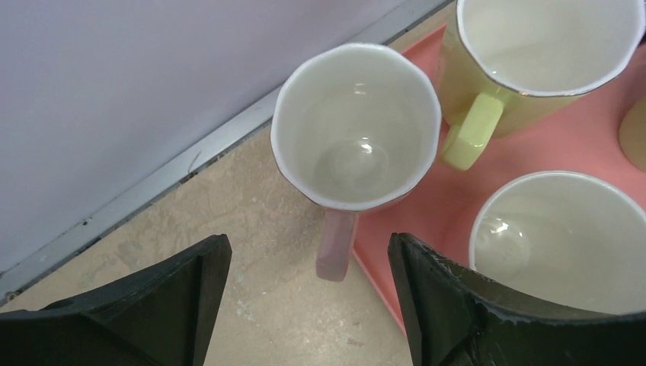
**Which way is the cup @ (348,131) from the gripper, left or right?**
Right, judging by the image.

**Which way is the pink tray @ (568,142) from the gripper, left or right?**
Right, judging by the image.

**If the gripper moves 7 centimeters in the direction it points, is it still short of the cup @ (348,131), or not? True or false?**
true

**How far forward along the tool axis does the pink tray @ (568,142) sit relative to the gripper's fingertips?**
Approx. 4.3 inches.

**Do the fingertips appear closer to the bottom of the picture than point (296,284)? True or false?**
False.

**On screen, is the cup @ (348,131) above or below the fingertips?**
The cup @ (348,131) appears above the fingertips in the camera image.

